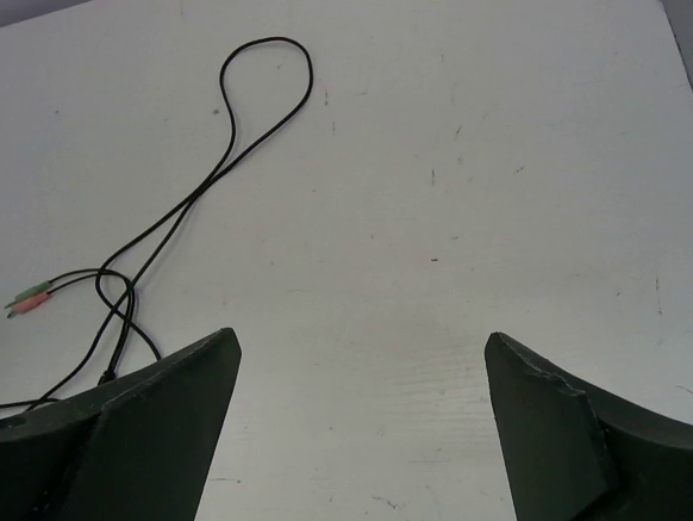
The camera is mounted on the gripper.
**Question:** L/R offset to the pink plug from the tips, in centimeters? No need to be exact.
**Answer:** 31 cm left

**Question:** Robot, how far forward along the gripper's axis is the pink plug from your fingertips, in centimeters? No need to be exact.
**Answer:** 17 cm

